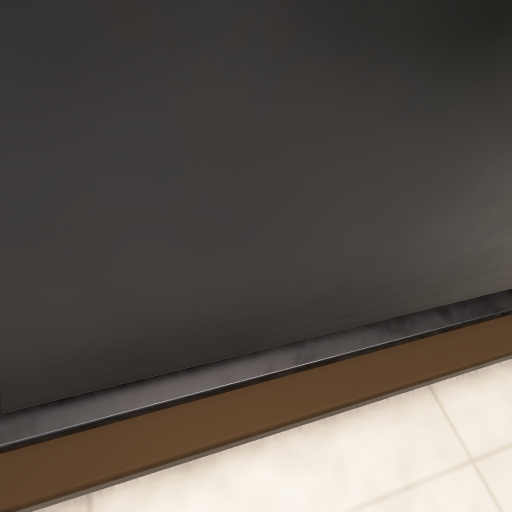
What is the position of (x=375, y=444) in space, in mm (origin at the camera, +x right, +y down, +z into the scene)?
(202, 318, 593)

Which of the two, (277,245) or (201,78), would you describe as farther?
(277,245)

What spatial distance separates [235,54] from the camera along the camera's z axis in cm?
17.9

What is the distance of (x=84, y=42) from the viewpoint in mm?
156

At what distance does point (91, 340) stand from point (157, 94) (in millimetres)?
274

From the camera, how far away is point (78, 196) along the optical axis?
0.718ft

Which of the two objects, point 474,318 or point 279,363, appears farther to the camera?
point 474,318

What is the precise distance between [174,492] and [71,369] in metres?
0.26

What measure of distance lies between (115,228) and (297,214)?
144 mm

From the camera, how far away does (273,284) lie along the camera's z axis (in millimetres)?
383

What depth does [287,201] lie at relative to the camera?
0.922ft

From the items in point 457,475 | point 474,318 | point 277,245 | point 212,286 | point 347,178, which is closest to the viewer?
point 347,178

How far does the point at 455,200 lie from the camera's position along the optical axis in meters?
0.36

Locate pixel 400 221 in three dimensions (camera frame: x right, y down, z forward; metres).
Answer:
(0.147, -0.035, 0.357)

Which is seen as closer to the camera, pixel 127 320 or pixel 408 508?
pixel 127 320

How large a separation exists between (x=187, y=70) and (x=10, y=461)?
1.801ft

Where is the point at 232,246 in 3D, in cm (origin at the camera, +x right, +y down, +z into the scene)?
(-2.1, -0.8, 30.7)

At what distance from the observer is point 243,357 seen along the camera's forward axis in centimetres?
56.3

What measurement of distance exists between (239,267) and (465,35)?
0.778 feet

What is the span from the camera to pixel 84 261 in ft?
0.87

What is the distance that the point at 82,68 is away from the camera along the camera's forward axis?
0.16m

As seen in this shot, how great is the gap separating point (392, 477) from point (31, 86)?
2.220 feet

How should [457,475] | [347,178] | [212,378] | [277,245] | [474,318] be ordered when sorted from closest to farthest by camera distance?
[347,178]
[277,245]
[212,378]
[457,475]
[474,318]
